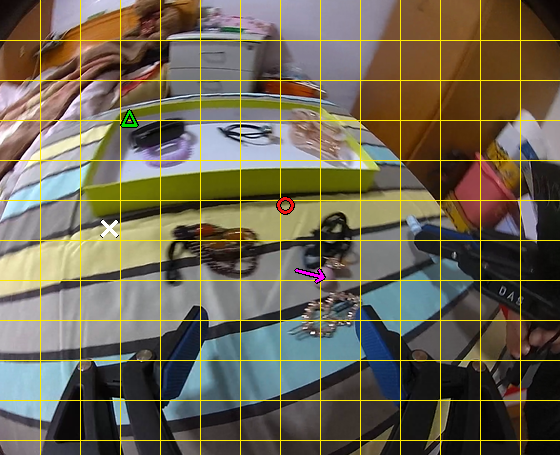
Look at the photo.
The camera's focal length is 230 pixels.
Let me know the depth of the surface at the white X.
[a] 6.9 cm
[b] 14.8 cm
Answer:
b
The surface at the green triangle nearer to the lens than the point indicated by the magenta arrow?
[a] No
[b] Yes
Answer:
a
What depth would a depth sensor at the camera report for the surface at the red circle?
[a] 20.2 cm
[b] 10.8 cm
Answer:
a
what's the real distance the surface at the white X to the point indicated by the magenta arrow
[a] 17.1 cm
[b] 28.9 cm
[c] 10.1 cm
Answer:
a
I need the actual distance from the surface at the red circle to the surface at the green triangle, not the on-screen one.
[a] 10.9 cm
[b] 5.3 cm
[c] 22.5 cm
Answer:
c
